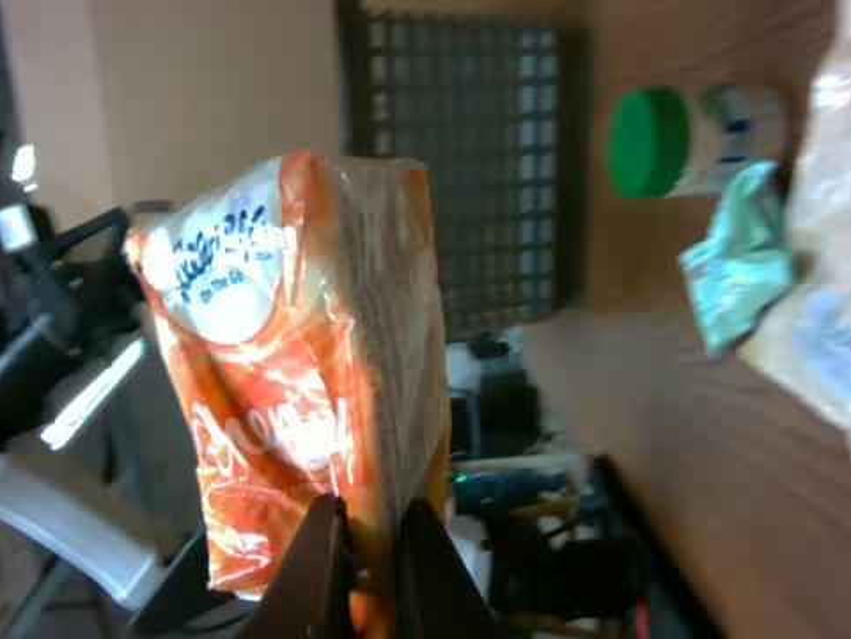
Input: Which half of the frame is the better place to drop a tool that must not touch the jar, left or right?
Output: left
Input: If the goal is to get the jar nearer the photo's vertical midline, should I tap its left or right side?
Output: right
